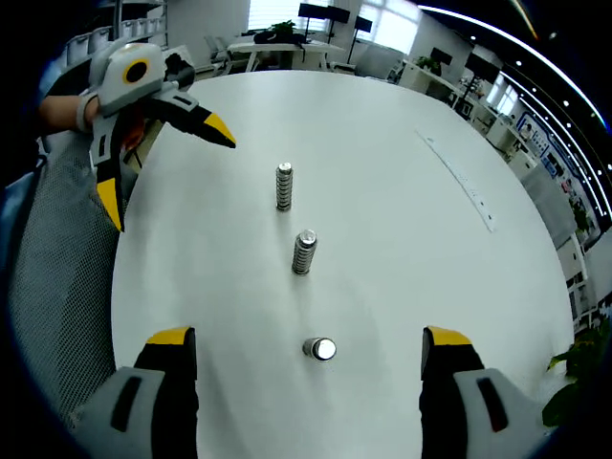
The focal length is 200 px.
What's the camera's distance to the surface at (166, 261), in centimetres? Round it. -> That's 17 centimetres.
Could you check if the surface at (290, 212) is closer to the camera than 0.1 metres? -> no
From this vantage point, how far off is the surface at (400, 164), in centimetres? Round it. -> Maybe 30 centimetres.
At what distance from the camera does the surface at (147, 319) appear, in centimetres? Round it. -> 14 centimetres from the camera.
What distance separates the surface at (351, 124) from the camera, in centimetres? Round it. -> About 35 centimetres from the camera.
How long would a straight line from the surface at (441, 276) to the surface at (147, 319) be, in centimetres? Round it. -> Around 33 centimetres, point to point.
